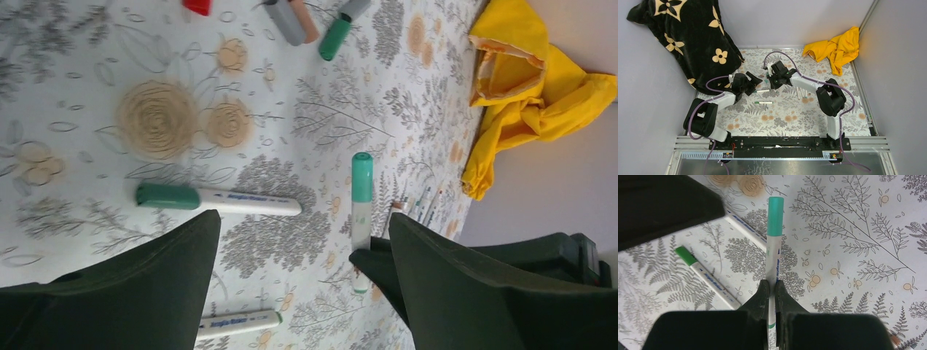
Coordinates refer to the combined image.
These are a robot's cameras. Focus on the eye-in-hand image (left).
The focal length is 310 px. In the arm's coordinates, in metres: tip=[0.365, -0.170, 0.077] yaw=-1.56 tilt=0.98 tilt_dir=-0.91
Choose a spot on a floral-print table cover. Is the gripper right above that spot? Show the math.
Floral-print table cover: at (408, 94)
Where the gripper would land: (219, 183)
Gap right in the picture ≈ 0.249 m
Gap up in the picture ≈ 0.038 m
Picture right, in the arm's axes = (cos(yaw), sin(yaw)) = (cos(-1.56), sin(-1.56)) = (0.011, -1.000)
Picture up, in the arm's axes = (-sin(yaw), cos(yaw)) = (1.000, 0.011)
Move = gap right × picture right + gap up × picture up = 0.249 × (0.011, -1.000) + 0.038 × (1.000, 0.011) = (0.041, -0.249) m
Target = tip + move = (0.365, -0.170) + (0.041, -0.249) = (0.406, -0.419) m
Distance to move = √(0.041² + (-0.249)²) = 0.252 m
Lined up (within 0.02 m)? 0.252 ≥ 0.02, so no
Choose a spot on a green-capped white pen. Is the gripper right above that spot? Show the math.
Green-capped white pen: at (218, 200)
Where the gripper would land: (219, 183)
Gap right in the picture ≈ -0.008 m
Gap up in the picture ≈ -0.006 m
Picture right, in the arm's axes = (cos(yaw), sin(yaw)) = (cos(-1.56), sin(-1.56)) = (0.011, -1.000)
Picture up, in the arm's axes = (-sin(yaw), cos(yaw)) = (1.000, 0.011)
Move = gap right × picture right + gap up × picture up = -0.008 × (0.011, -1.000) + (-0.006) × (1.000, 0.011) = (-0.006, 0.008) m
Target = tip + move = (0.365, -0.170) + (-0.006, 0.008) = (0.359, -0.162) m
Distance to move = √((-0.006)² + 0.008²) = 0.010 m
Lined up (within 0.02 m)? 0.010 < 0.02, so yes
